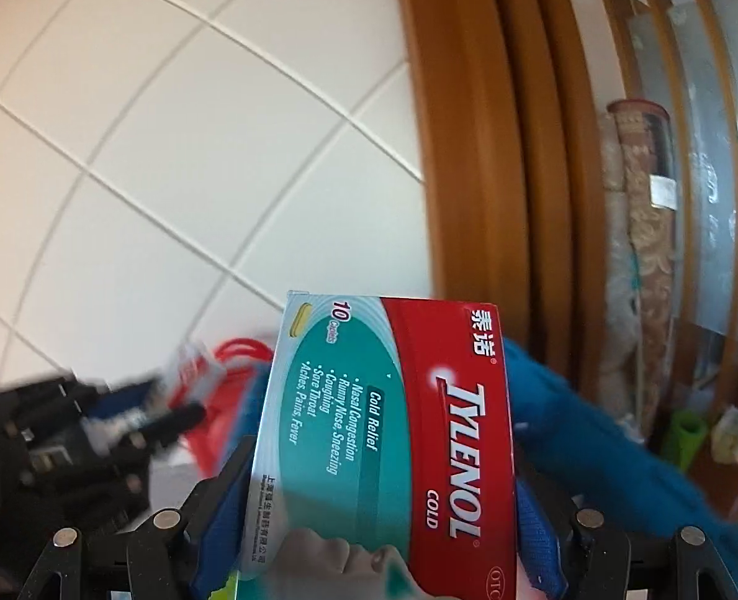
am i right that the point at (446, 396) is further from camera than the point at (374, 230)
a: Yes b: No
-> b
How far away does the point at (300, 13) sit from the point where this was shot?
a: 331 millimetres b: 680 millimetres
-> b
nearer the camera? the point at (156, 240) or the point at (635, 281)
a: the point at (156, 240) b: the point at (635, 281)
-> a
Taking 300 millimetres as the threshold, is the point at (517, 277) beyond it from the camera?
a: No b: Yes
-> b
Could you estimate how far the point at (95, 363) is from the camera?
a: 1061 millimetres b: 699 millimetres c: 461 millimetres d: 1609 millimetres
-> b
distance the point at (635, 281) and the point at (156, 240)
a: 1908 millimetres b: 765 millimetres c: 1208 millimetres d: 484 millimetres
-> c
